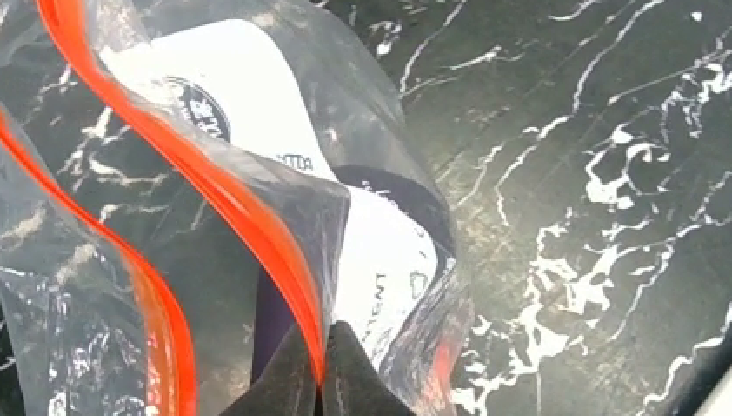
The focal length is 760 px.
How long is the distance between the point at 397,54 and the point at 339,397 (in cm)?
32.0

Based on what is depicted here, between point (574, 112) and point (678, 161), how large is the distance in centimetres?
5.9

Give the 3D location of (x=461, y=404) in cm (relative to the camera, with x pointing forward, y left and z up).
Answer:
(38.9, -4.9, -10.2)

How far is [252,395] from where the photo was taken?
0.103m

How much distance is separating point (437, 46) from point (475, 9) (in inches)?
1.09

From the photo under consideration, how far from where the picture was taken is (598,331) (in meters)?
0.390

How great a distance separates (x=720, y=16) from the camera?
0.401 meters

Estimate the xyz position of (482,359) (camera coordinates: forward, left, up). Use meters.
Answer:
(0.391, -0.060, -0.079)

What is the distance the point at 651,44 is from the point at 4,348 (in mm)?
379

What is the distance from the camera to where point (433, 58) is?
403 mm

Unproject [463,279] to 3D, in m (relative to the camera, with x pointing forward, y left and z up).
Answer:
(0.393, -0.050, -0.037)

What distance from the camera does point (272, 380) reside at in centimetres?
11.0

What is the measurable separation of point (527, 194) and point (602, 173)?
0.131 ft

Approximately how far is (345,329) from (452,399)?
266 millimetres

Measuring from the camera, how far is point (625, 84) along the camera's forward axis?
0.400 m

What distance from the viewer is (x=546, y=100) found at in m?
0.400

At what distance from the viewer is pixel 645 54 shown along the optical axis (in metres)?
0.401

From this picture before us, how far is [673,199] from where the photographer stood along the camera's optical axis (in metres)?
0.395
